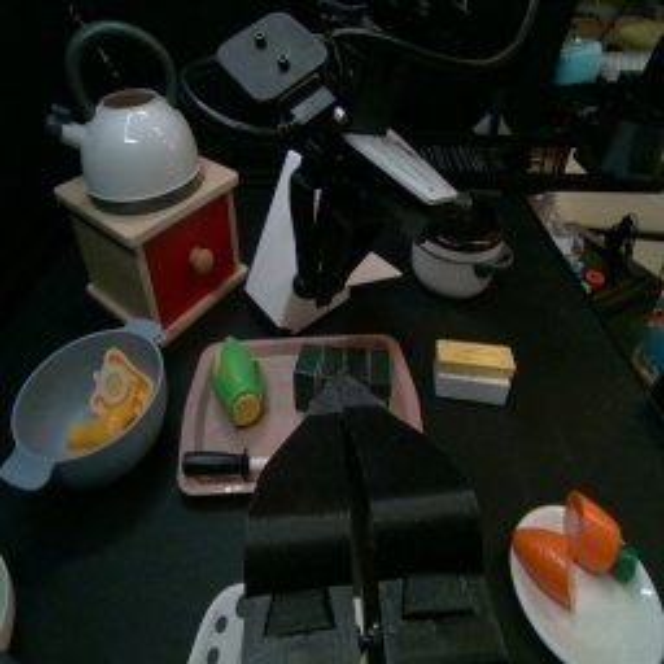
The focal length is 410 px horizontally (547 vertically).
(1) What's the z-distance of point <268, 566> from the camera? Use centimeters. Number only.
Solution: 7.0
(2) For the log: distance between point <268, 566> and point <483, 538>? Use centimeters. Number only.
Solution: 3.8
(3) Report the depth value at point <507, 543>. Use centimeters. Number only.
Solution: 7.3
